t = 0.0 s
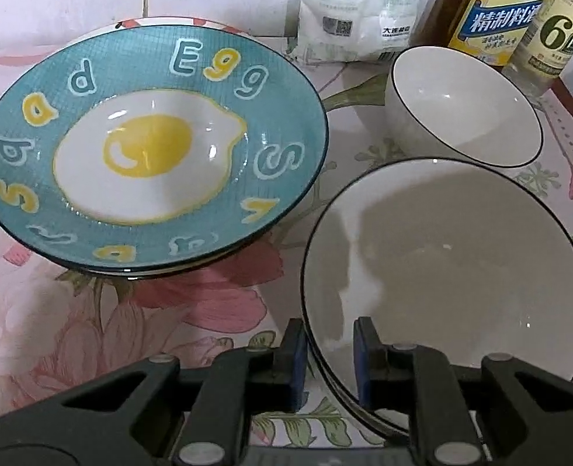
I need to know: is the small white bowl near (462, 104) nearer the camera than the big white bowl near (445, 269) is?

No

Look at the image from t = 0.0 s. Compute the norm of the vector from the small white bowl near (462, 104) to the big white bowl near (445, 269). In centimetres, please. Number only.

18.1

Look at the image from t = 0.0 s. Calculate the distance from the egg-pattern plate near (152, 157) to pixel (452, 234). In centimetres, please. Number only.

16.7

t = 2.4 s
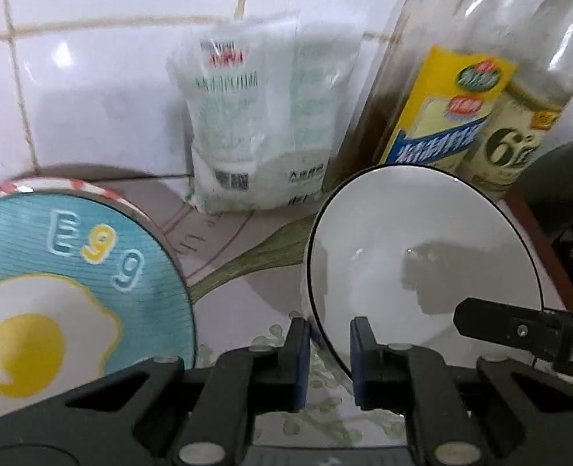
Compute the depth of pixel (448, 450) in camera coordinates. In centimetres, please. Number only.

5.8

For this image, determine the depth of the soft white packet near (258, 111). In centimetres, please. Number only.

27.0

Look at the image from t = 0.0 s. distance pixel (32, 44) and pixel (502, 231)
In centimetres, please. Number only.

39.2

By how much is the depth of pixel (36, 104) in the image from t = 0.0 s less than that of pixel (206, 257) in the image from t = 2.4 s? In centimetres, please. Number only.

6.7

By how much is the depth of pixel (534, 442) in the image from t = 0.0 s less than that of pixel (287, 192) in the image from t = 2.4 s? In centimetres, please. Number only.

25.9

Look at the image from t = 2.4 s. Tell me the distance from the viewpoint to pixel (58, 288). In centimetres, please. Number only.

24.1

